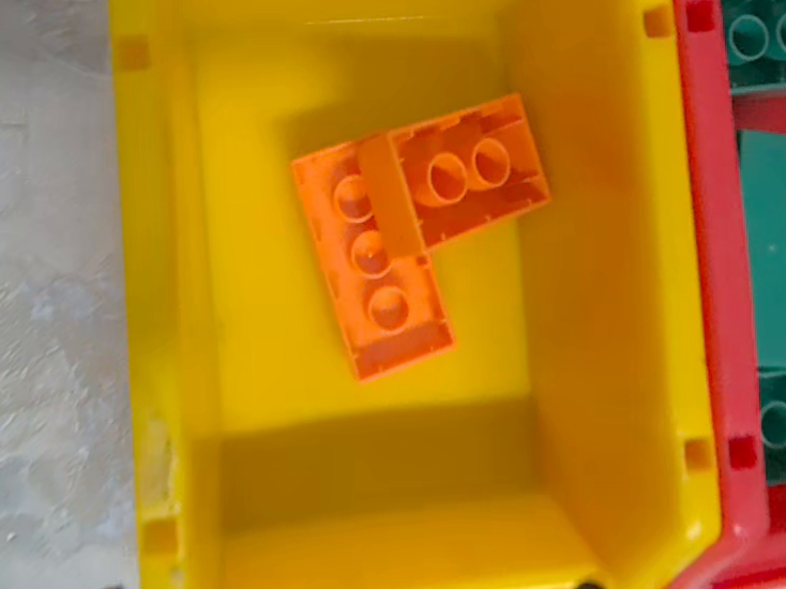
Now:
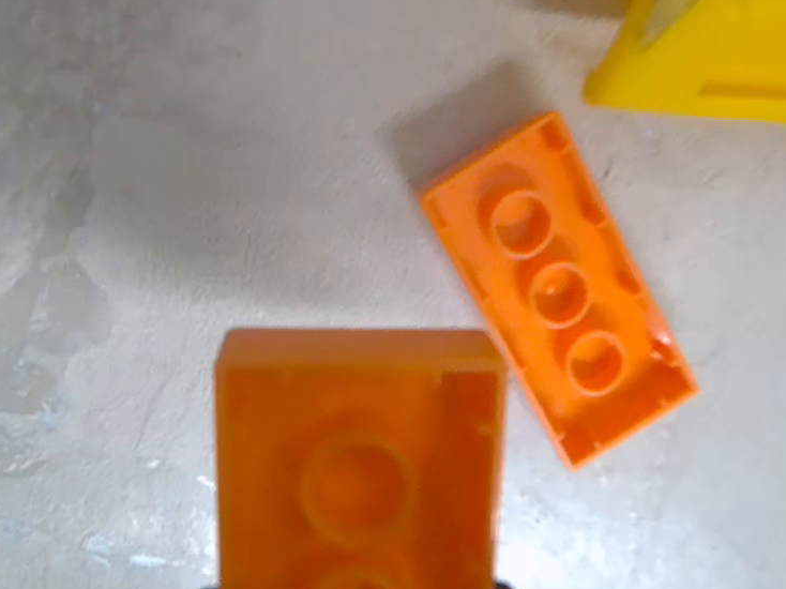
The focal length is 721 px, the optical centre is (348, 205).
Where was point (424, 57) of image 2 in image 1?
out of view
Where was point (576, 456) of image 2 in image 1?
out of view
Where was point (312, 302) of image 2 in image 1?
out of view
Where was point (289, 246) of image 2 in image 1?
out of view
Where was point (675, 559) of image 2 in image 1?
out of view
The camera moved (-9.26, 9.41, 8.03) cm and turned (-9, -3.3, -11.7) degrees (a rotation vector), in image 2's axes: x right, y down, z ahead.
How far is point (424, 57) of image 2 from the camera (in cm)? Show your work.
In image 1: out of view, so can't triangulate
Depth by eye ≈ 15.1 cm
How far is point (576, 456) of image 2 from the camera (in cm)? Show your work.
In image 1: out of view, so can't triangulate
Depth by eye ≈ 15.1 cm
